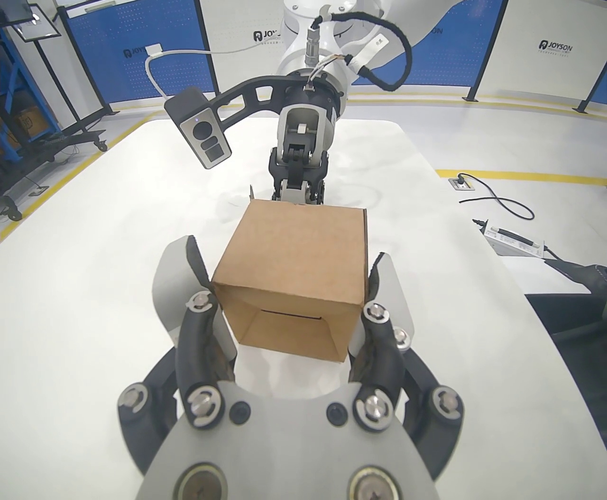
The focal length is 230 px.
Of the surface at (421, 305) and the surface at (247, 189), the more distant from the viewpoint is the surface at (247, 189).
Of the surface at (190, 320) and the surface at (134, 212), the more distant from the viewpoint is the surface at (134, 212).
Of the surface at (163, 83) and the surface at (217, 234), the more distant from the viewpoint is the surface at (163, 83).
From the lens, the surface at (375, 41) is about 0.17 m away.
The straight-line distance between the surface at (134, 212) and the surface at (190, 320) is 0.28 m.
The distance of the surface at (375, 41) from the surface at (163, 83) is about 3.37 m.
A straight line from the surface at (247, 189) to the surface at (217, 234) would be 0.10 m long.
